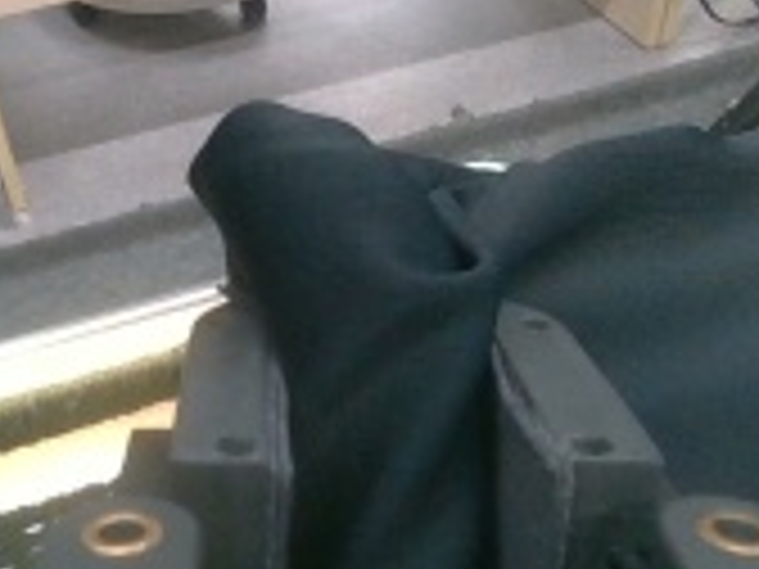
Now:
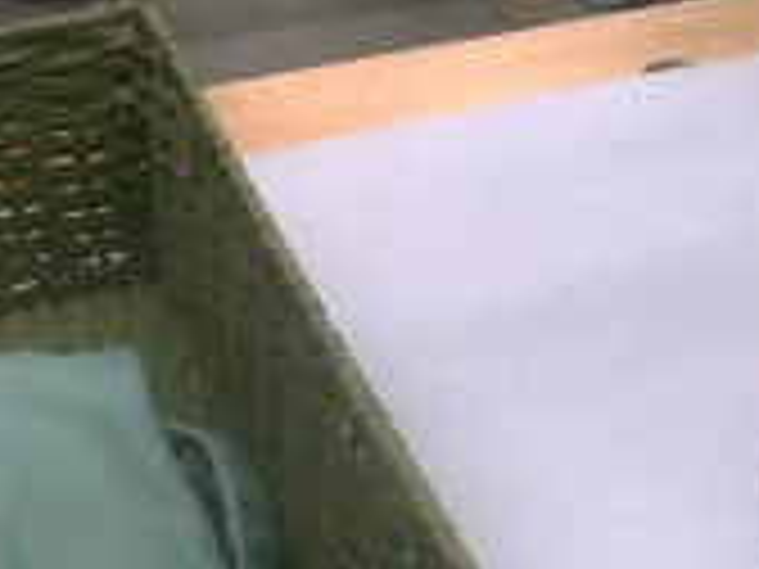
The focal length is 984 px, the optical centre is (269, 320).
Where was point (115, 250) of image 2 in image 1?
hidden
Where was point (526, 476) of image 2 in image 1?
out of view
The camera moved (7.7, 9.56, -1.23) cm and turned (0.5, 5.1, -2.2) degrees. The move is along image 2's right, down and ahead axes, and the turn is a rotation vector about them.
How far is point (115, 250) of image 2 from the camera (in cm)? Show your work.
Match in image 1: hidden, so can't triangulate
Depth by eye ~ 39.1 cm
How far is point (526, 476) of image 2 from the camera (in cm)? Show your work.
Match in image 1: out of view, so can't triangulate
Depth by eye ~ 34.2 cm
